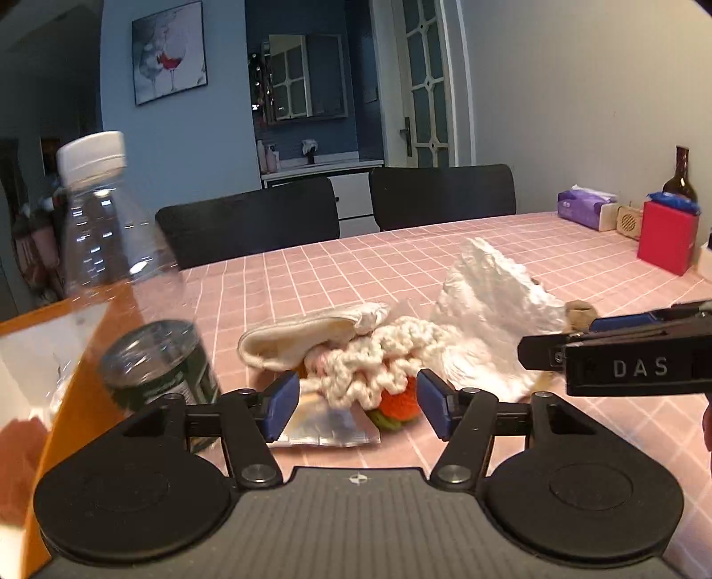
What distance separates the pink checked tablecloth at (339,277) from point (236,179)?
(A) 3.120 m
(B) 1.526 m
(B) 1.526 m
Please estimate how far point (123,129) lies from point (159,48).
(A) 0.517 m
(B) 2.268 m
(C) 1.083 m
(A) 0.517 m
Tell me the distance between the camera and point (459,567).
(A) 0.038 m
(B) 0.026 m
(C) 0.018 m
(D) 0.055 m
(A) 0.038 m
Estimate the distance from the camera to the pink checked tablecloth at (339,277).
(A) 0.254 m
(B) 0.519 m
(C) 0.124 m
(B) 0.519 m
